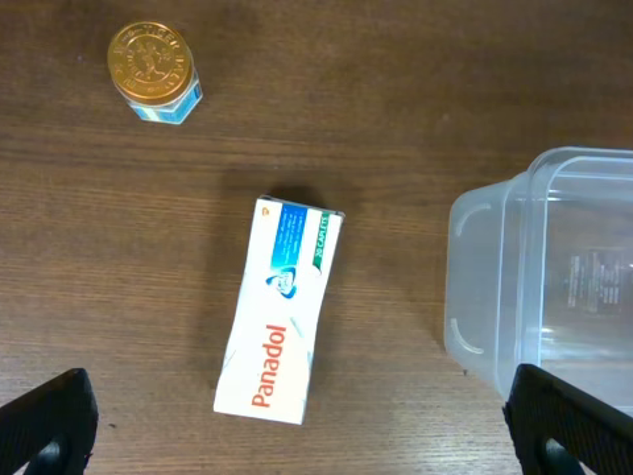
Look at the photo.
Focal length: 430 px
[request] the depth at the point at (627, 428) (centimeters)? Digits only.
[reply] 6.6
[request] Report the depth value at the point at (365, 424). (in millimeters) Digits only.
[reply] 274
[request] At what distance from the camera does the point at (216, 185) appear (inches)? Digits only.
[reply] 10.2
